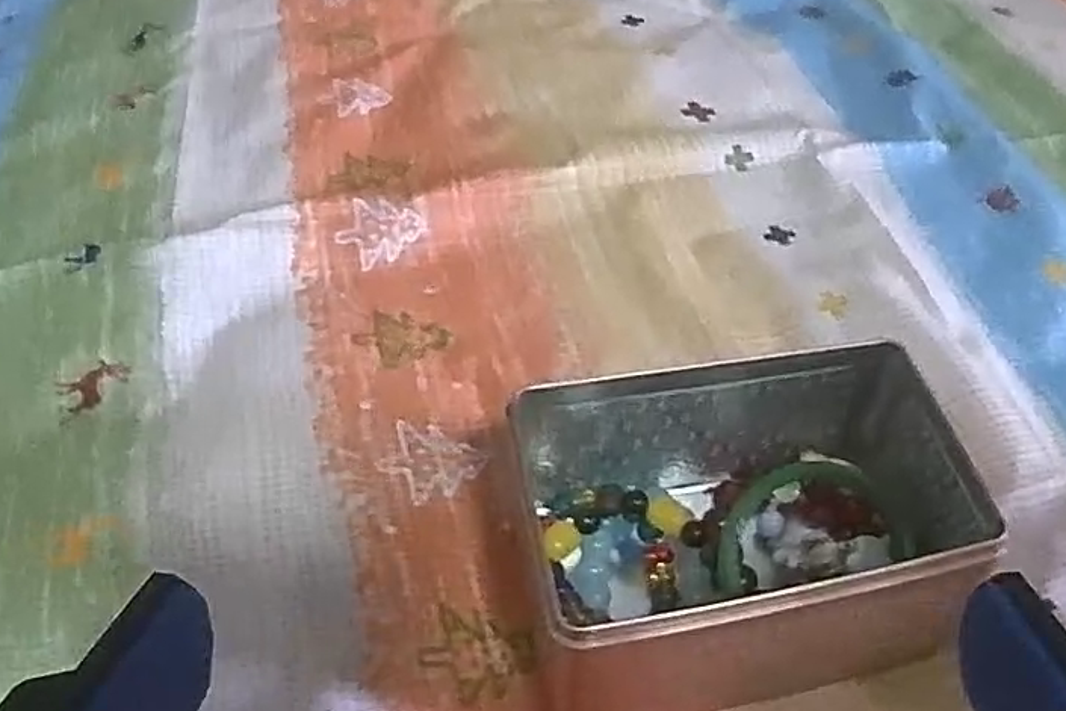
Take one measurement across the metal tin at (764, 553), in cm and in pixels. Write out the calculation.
Physical size: about 11.1 cm
Opposite edges: (737, 362), (784, 693)
Size in the image = sqrt((784 - 737)^2 + (693 - 362)^2) = 334 px
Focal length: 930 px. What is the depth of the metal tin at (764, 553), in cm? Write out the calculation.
Distance from the camera = focal length * physical size / size in the image = 930 * 11.1 / 334 = 30.9 cm
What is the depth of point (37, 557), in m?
0.30
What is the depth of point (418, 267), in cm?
42.6
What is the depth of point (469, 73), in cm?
54.7
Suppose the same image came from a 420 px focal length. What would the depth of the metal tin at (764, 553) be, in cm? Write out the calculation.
Distance from the camera = focal length * physical size / size in the image = 420 * 11.1 / 334 = 14.0 cm
